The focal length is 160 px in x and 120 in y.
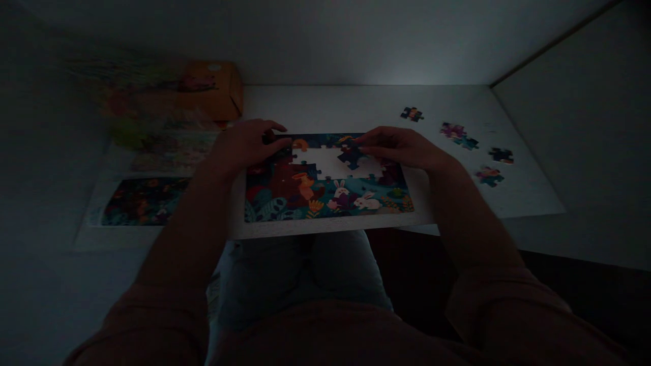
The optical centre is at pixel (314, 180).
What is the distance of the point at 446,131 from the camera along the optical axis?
0.36 metres

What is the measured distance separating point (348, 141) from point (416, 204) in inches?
8.37

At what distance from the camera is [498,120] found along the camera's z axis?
0.38 m

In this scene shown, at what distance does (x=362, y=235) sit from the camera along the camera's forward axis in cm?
43.1

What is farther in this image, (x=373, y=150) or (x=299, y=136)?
(x=299, y=136)

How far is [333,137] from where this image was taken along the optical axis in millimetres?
338

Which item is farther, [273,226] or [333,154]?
[333,154]

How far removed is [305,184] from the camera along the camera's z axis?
299mm

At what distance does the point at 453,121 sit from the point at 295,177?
0.41m

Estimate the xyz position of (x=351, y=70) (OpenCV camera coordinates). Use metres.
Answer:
(0.092, -0.366, 0.395)

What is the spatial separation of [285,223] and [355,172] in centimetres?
18.5

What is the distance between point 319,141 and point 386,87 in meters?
0.27

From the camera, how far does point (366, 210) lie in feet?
0.95

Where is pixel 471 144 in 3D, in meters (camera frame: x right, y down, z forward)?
(0.355, -0.108, 0.355)

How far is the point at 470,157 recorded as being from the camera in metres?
0.35

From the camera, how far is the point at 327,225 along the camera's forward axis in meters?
0.28

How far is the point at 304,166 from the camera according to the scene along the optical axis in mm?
312

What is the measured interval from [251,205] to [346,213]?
0.17m

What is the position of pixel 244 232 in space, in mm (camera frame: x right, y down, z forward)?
(-121, 115, 268)

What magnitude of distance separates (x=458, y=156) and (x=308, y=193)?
1.140 feet

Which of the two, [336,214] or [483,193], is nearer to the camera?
[336,214]
